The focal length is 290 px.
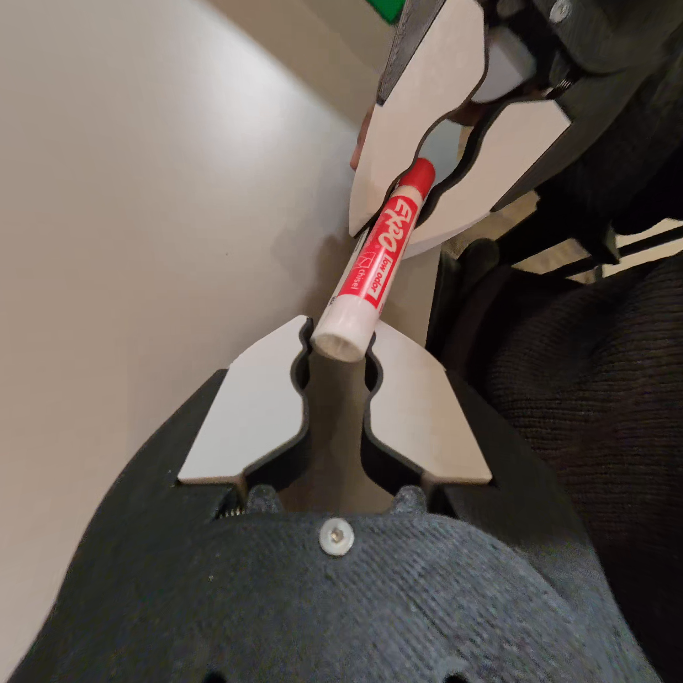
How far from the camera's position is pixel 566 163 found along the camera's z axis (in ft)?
0.414

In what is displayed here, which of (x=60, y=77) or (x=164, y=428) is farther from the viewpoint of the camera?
(x=60, y=77)

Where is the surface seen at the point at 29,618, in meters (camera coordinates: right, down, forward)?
(-0.104, 0.093, 0.096)

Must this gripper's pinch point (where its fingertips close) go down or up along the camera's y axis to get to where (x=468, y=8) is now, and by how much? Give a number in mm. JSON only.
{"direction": "up", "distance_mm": 109}

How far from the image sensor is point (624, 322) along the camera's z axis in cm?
20.3

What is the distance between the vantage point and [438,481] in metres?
0.063

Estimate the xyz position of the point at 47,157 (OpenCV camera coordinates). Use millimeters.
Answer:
(-123, -77, 120)

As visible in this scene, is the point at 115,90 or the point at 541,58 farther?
the point at 115,90

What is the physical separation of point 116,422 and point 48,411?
2.1 centimetres

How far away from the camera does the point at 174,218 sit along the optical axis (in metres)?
0.141

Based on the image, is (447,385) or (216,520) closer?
(216,520)

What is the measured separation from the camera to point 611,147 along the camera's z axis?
0.224 m

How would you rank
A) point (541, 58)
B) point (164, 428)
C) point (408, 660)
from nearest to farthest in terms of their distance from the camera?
point (408, 660), point (164, 428), point (541, 58)

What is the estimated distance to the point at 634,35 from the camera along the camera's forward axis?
0.101 m

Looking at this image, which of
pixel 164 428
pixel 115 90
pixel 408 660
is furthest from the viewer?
pixel 115 90

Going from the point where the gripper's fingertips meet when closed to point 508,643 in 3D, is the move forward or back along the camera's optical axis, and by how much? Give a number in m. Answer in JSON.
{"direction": "back", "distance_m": 0.105}

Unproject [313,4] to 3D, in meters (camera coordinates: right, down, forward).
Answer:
(-0.021, -0.254, 0.216)

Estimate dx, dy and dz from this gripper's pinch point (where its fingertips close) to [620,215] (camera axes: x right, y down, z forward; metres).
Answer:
(0.279, -0.116, 0.140)

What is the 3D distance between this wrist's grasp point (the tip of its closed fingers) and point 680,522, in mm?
219

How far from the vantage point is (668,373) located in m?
0.176

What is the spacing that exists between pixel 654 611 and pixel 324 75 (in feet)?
1.286

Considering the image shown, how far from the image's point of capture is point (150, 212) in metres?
0.136

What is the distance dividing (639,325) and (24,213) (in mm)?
341

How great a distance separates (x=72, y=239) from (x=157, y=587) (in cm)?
13.9

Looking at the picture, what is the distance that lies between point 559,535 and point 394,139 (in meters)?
0.144

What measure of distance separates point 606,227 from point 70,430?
0.458 metres

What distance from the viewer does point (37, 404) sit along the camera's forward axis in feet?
0.348
